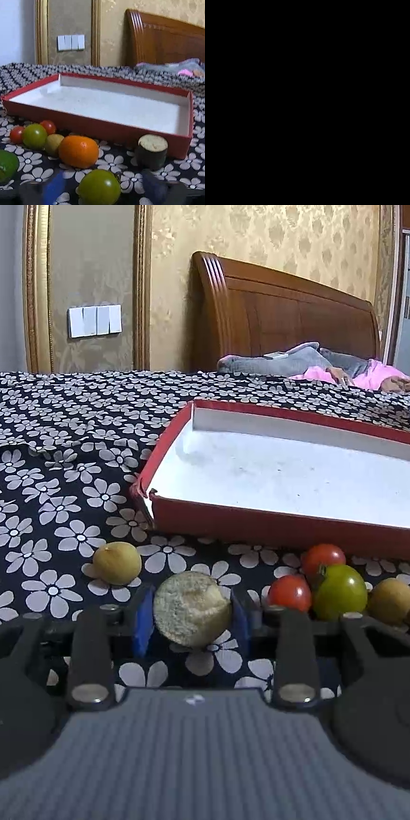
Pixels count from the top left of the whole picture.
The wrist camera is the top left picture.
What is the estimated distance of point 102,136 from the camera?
24.8cm

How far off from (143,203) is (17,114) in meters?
0.254

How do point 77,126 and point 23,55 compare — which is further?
point 23,55

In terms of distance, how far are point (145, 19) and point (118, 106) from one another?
1.175 m

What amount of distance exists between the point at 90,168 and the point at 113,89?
0.253 meters

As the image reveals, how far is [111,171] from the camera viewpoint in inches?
7.56

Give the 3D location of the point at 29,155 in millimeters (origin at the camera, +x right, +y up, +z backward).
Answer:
(-88, -61, -211)

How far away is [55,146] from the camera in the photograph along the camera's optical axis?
0.209m

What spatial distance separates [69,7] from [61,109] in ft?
3.104

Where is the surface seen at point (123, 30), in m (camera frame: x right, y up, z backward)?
(0.152, 0.526, -1.317)

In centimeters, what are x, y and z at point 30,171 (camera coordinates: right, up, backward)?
(-7.7, -7.1, -18.3)

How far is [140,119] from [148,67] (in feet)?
3.282

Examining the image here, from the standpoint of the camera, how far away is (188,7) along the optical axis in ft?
5.042

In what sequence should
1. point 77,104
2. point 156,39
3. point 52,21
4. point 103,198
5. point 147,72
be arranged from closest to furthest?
point 103,198
point 77,104
point 147,72
point 52,21
point 156,39

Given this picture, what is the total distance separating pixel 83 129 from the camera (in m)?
0.257

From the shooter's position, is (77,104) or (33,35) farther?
(33,35)

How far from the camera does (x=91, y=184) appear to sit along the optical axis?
13.7cm

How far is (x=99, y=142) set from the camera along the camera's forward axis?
0.819ft

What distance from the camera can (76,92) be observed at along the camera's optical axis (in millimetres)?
426

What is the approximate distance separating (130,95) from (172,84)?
8.06 inches

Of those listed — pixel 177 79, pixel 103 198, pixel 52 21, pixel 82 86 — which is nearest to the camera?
pixel 103 198

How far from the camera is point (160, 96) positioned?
0.382 meters

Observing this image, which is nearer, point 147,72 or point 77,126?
point 77,126
